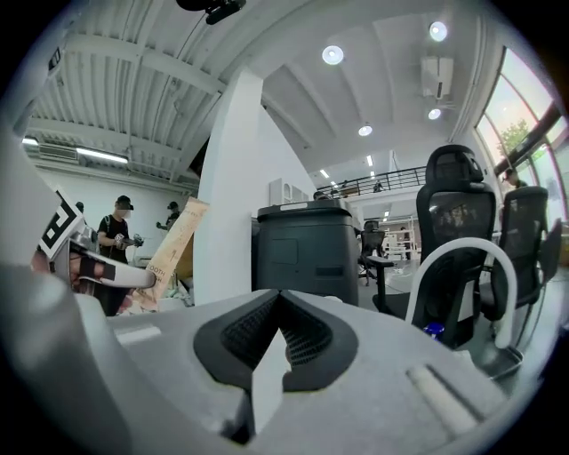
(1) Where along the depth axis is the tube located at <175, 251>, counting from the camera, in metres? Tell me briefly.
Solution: It's about 0.19 metres away.
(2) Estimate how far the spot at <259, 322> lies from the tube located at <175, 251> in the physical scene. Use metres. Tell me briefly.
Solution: Roughly 0.20 metres in a straight line.
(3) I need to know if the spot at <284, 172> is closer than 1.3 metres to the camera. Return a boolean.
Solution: false
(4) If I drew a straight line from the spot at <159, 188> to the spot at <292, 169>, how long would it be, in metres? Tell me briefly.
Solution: Estimated: 3.36 metres.
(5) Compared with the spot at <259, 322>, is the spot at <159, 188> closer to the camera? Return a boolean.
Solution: false
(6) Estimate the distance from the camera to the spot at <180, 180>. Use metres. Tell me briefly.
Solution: About 2.83 metres from the camera.
